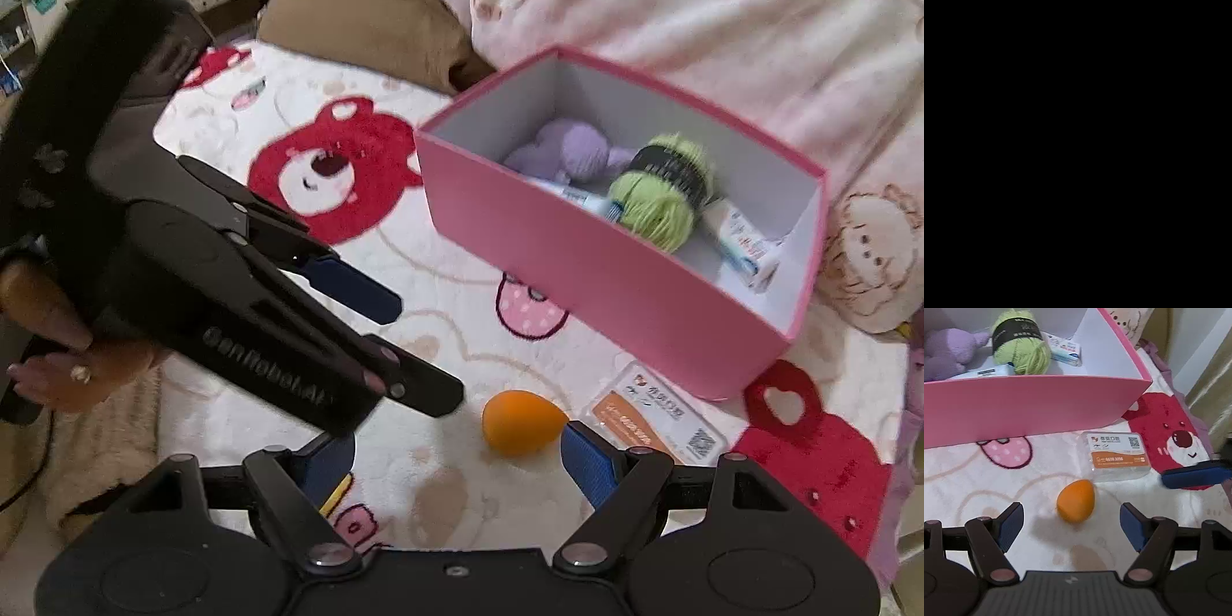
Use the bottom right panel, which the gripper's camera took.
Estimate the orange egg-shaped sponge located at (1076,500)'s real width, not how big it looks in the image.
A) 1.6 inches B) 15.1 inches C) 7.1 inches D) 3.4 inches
A
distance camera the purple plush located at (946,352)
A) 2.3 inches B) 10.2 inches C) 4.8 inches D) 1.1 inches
B
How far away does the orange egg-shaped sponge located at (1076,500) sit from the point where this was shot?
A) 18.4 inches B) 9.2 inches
B
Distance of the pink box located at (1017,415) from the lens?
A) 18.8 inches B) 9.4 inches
B
